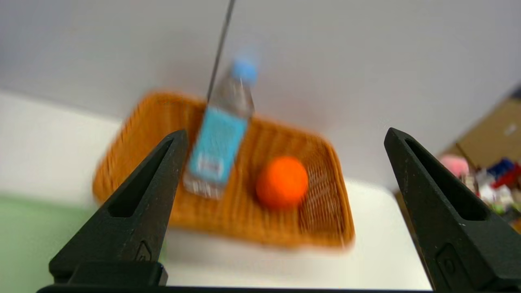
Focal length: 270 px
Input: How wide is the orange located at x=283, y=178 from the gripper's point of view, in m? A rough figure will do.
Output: around 0.07 m
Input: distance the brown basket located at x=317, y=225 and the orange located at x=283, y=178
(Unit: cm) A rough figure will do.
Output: around 8 cm
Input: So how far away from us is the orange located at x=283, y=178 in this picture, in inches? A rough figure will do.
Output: around 14 in
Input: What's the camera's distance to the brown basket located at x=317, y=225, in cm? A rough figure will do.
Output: around 37 cm
